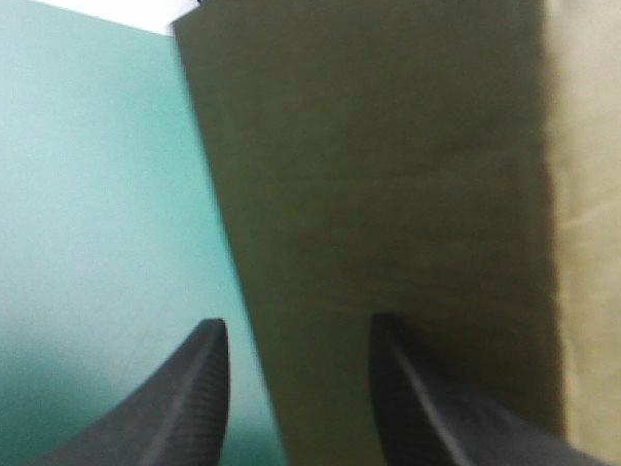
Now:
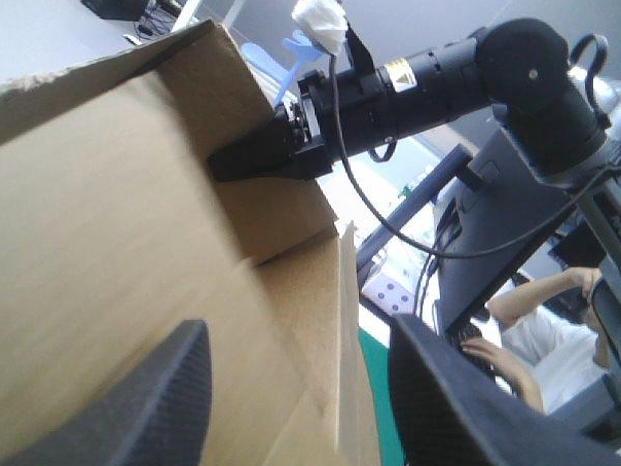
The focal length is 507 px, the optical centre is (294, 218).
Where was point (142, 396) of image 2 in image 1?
on the gripper
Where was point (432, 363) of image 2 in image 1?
on the gripper
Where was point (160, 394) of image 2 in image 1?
on the gripper
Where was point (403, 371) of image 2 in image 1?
on the gripper
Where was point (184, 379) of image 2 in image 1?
on the gripper
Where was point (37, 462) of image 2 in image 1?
on the gripper
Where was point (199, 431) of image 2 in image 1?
on the gripper
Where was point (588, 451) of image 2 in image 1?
on the gripper
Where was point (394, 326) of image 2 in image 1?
on the gripper
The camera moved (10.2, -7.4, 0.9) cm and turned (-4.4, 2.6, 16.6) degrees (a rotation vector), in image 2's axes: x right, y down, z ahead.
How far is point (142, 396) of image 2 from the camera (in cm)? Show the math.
Match in image 1: it moves with the camera, so can't triangulate
Estimated depth ≈ 8.3 cm
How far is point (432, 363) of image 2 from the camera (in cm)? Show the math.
Match in image 1: it moves with the camera, so can't triangulate
Estimated depth ≈ 9.1 cm
